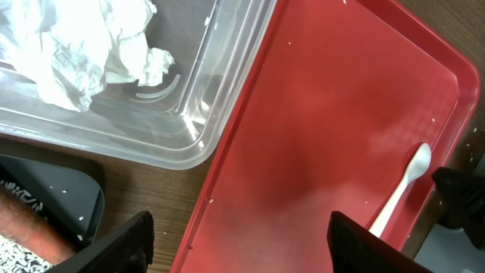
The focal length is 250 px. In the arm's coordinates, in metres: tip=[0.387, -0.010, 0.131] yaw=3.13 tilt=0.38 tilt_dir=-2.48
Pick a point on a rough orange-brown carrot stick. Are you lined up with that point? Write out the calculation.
Rough orange-brown carrot stick: at (24, 227)
Going straight down, the gripper lands at: (196, 141)
Gap right in the image ~ -0.132 m
Gap up in the image ~ -0.056 m
Image right, in the arm's axes = (cos(yaw), sin(yaw)) = (cos(3.13), sin(3.13)) = (-1.000, 0.012)
Image up, in the arm's axes = (-sin(yaw), cos(yaw)) = (-0.012, -1.000)
Move = gap right * image right + gap up * image up = -0.132 * (-1.000, 0.012) + (-0.056) * (-0.012, -1.000) = (0.133, 0.054) m
Goal = tip + move = (0.387, -0.010) + (0.133, 0.054) = (0.520, 0.044) m
Distance to move = sqrt(0.133**2 + 0.054**2) = 0.144 m
Lined up (within 0.02 m)? 0.144 >= 0.02, so no
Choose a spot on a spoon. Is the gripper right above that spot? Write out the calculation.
Spoon: at (418, 165)
Going straight down, the gripper lands at: (196, 141)
Gap right in the image ~ 0.288 m
Gap up in the image ~ -0.051 m
Image right, in the arm's axes = (cos(yaw), sin(yaw)) = (cos(3.13), sin(3.13)) = (-1.000, 0.012)
Image up, in the arm's axes = (-sin(yaw), cos(yaw)) = (-0.012, -1.000)
Move = gap right * image right + gap up * image up = 0.288 * (-1.000, 0.012) + (-0.051) * (-0.012, -1.000) = (-0.287, 0.054) m
Goal = tip + move = (0.387, -0.010) + (-0.287, 0.054) = (0.100, 0.044) m
Distance to move = sqrt((-0.287)**2 + 0.054**2) = 0.292 m
Lined up (within 0.02 m)? 0.292 >= 0.02, so no
